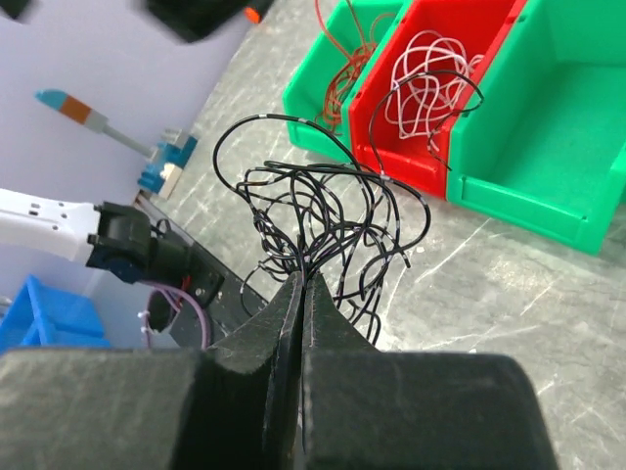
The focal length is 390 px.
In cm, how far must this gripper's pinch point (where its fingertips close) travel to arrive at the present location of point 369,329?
22.2

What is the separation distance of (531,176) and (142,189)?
72.4 cm

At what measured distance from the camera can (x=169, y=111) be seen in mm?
776

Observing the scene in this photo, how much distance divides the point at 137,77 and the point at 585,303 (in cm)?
77.8

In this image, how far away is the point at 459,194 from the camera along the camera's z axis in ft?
1.07

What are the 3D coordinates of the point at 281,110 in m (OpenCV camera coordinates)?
(-0.063, -0.194, 0.605)

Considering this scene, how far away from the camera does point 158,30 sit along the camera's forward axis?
0.72 meters

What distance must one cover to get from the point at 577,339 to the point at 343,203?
10.41 inches

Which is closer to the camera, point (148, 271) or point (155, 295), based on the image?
point (148, 271)

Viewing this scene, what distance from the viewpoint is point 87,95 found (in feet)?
2.22

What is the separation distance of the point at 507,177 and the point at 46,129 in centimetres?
72.4

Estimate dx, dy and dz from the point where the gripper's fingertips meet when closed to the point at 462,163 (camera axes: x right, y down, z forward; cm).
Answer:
(12.0, -7.6, 16.4)

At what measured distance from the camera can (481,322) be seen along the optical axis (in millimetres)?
315

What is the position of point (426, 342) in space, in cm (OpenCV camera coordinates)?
(9.3, 9.5, 33.6)

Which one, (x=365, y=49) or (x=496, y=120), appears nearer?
(x=496, y=120)

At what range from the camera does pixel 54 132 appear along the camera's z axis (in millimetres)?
664

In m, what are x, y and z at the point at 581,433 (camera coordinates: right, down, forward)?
(0.173, 0.132, 0.252)

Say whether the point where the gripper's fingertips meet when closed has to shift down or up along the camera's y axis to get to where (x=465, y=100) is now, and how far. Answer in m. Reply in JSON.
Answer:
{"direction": "up", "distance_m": 0.125}

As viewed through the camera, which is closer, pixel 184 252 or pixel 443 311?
pixel 443 311

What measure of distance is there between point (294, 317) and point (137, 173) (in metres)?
0.79

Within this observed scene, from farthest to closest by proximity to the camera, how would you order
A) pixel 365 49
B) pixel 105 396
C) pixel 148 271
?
pixel 148 271
pixel 365 49
pixel 105 396

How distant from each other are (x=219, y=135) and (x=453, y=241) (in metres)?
0.49

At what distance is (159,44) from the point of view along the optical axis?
28.57 inches

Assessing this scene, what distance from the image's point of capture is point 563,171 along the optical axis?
316 millimetres

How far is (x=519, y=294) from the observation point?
30.5 centimetres

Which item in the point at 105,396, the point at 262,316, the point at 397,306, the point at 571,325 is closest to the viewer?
the point at 105,396

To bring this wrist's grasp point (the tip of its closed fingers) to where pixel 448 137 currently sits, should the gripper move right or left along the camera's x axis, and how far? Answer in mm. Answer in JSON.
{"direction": "right", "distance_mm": 108}
